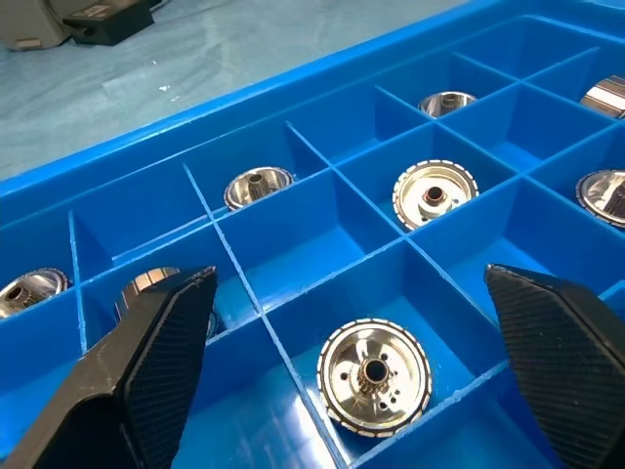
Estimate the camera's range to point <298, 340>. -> About 0.139 metres.
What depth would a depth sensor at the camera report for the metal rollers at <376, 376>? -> Approximately 0.120 metres.
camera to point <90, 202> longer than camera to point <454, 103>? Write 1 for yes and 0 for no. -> 0
